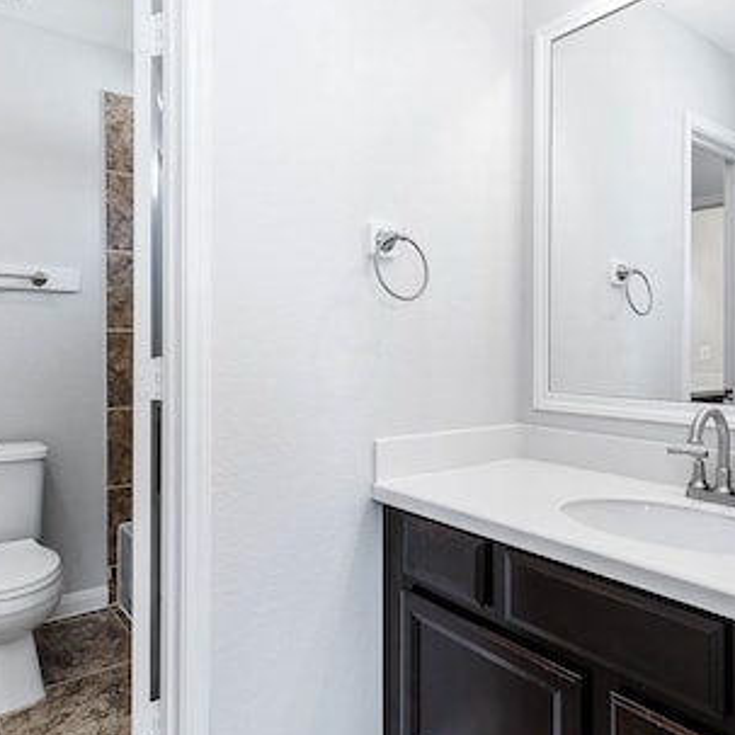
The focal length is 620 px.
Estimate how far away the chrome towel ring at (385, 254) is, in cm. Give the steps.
Edges: (401, 231), (402, 302)
Actual size ≈ 17.9 cm
Size in pixels = √((402 - 401)² + (302 - 231)²) = 71 px
Distance = focal length × actual size / size in pixels = 620 × 17.9 / 71 = 156.3 cm
